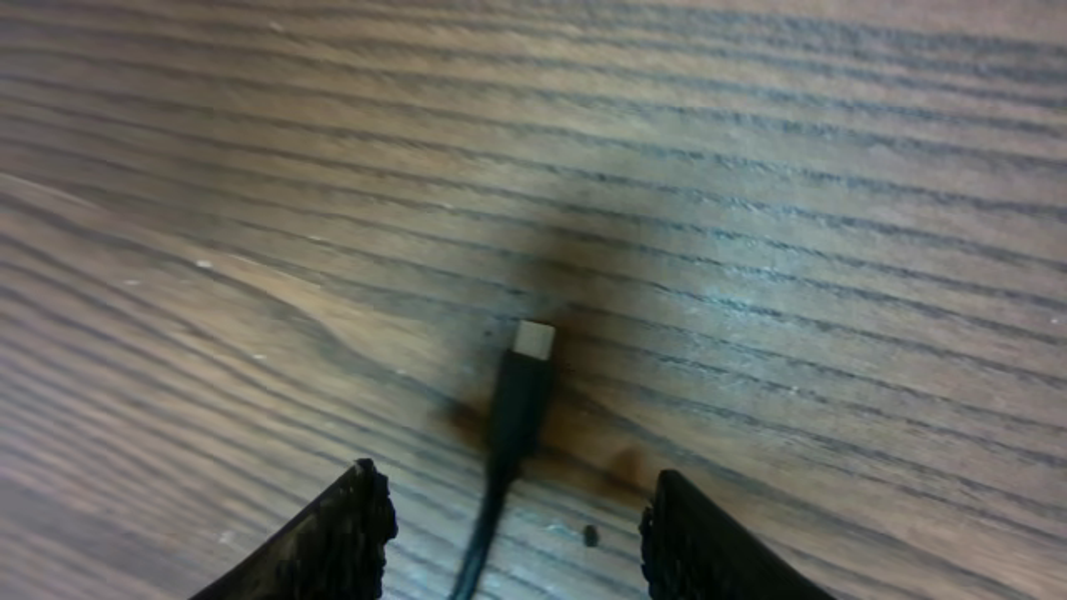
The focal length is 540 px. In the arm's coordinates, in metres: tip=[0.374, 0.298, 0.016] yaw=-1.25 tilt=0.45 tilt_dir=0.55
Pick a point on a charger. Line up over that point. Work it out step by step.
Charger: pixel (525, 397)
Where the gripper would land: (539, 458)
Error right in the picture ≈ -0.003 m
Error up in the picture ≈ 0.013 m
Picture right, in the arm's axes = (cos(yaw), sin(yaw)) = (cos(-1.25), sin(-1.25)) = (0.315, -0.949)
Picture up, in the arm's axes = (-sin(yaw), cos(yaw)) = (0.949, 0.315)
Move = error right * picture right + error up * picture up = -0.003 * (0.315, -0.949) + 0.013 * (0.949, 0.315) = (0.011, 0.007) m
Goal = tip + move = (0.374, 0.298) + (0.011, 0.007) = (0.385, 0.305) m
Distance to move = sqrt(0.011^2 + 0.007^2) = 0.013 m
Lined up before moving (within 0.02 m)? 0.013 < 0.02, so yes
